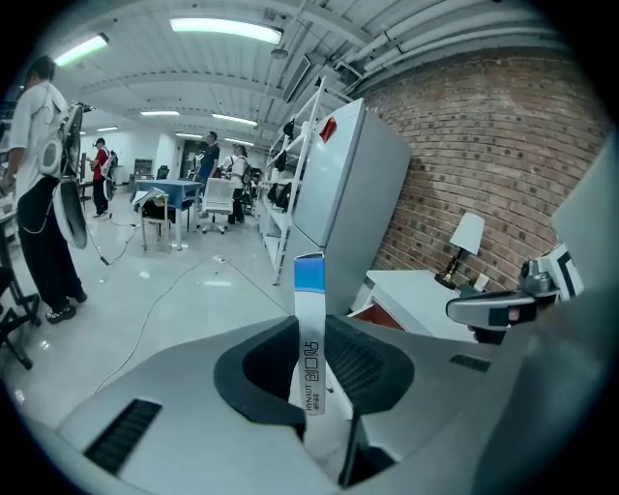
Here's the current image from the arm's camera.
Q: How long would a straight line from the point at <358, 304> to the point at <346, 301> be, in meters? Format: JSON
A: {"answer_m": 0.220}
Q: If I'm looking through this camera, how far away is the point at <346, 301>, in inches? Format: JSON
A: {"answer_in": 84.2}
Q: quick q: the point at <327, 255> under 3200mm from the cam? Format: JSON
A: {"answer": true}
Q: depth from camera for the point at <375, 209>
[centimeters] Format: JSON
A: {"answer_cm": 162.0}
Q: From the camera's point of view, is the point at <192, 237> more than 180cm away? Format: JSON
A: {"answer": true}
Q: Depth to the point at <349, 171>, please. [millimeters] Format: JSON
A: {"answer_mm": 1283}
